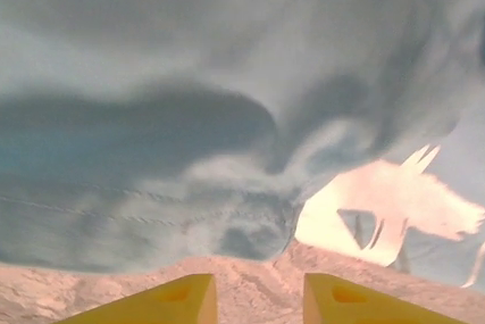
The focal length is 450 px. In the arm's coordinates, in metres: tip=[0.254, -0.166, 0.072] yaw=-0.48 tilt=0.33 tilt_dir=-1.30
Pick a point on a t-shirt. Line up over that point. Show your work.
T-shirt: at (169, 61)
Spot straight below the gripper: (214, 122)
Offset right in the image ~ -0.011 m
Offset up in the image ~ 0.023 m
Image right, in the arm's axes = (cos(yaw), sin(yaw)) = (cos(-0.48), sin(-0.48)) = (0.887, -0.462)
Image up, in the arm's axes = (-sin(yaw), cos(yaw)) = (0.462, 0.887)
Move = offset right * image right + offset up * image up = -0.011 * (0.887, -0.462) + 0.023 * (0.462, 0.887) = (0.001, 0.025) m
New position = tip + move = (0.254, -0.166) + (0.001, 0.025) = (0.255, -0.141) m
Distance to move = sqrt(0.001**2 + 0.025**2) = 0.025 m
Lined up already (within 0.02 m)? 0.025 >= 0.02, so no
